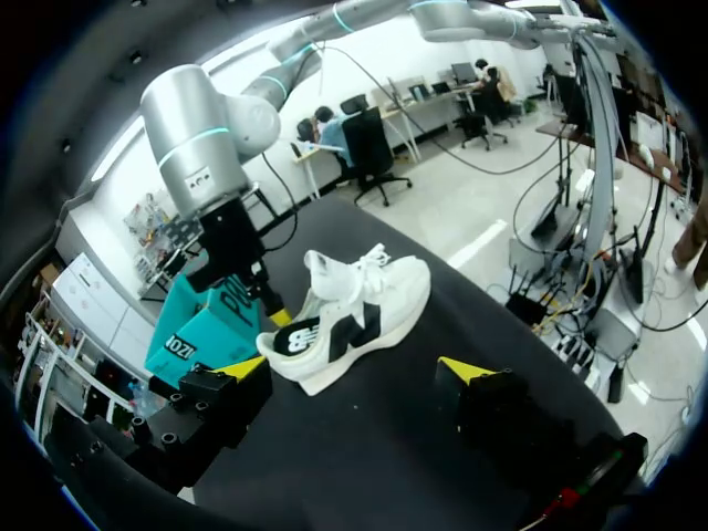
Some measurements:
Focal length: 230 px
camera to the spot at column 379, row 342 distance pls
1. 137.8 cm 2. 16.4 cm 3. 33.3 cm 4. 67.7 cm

3

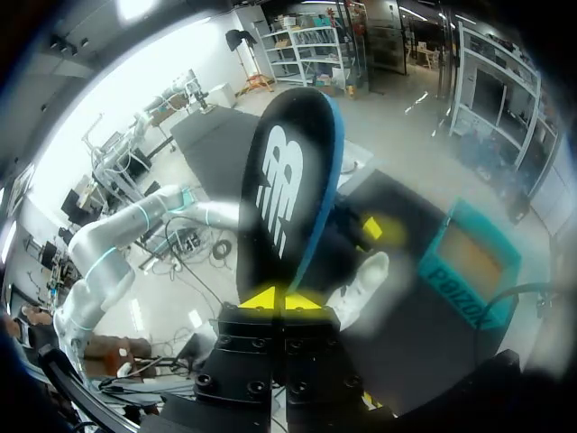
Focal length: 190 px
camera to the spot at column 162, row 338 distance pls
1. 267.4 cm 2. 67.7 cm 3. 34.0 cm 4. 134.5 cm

4

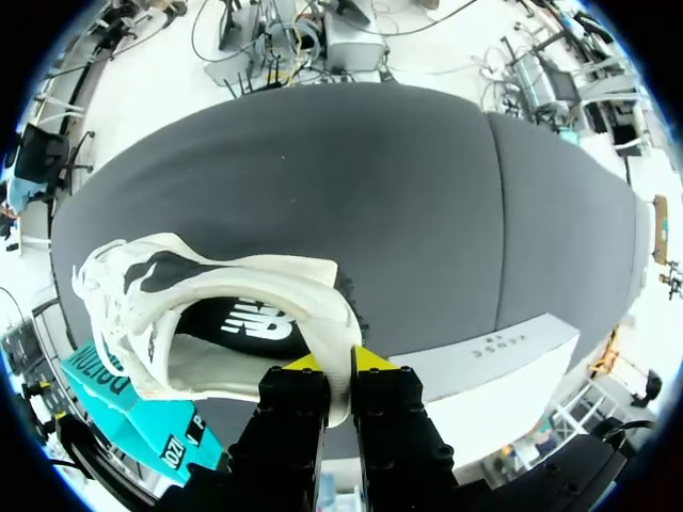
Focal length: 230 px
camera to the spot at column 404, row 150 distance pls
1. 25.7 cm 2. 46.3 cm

1

